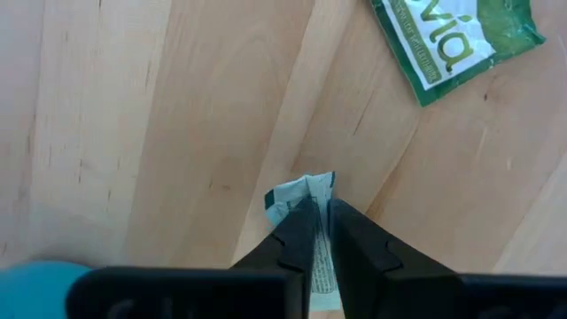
From the lens, the surface at (126,225) is about 4.4in away.
From the viewpoint of this photo, the wooden table at (178,116) is 3.9in away.
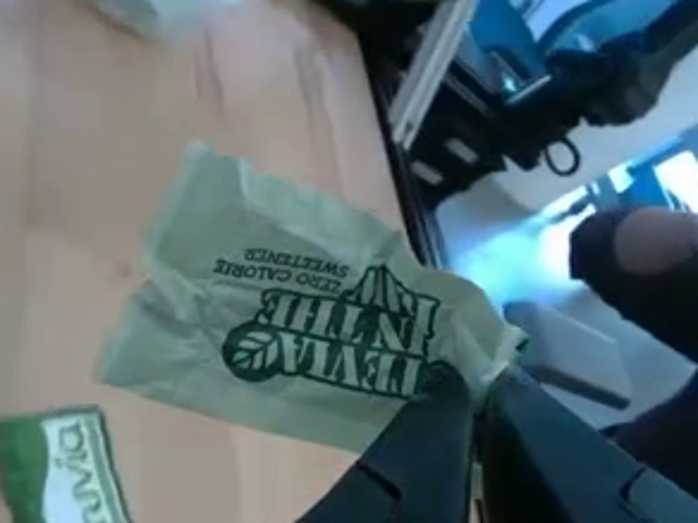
From the lens, the pale green packet at (297,309) is about 4.4in away.
From the viewpoint of this photo, the surface at (68,194) is 12.3in away.
